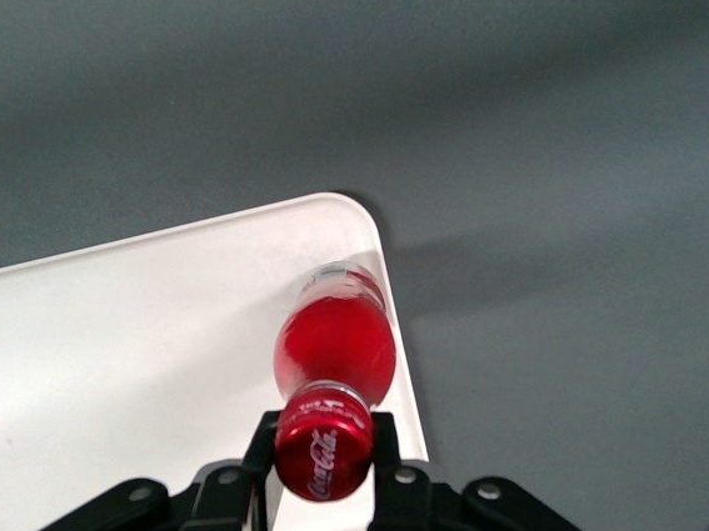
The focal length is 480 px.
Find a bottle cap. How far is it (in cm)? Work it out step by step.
Pixel: (325, 426)
Opposite edges: (324, 381), (324, 500)
Size in pixels = 500 − 381 = 119 px
Physical size ≈ 3.0 cm
Distance = focal length × physical size ÷ size in pixels = 480 × 3.0 ÷ 119 = 12.1 cm
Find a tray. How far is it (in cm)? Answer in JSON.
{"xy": [109, 364], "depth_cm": 34.2}
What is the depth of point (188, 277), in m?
0.328
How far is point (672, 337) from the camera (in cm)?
34.2
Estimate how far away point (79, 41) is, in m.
0.294
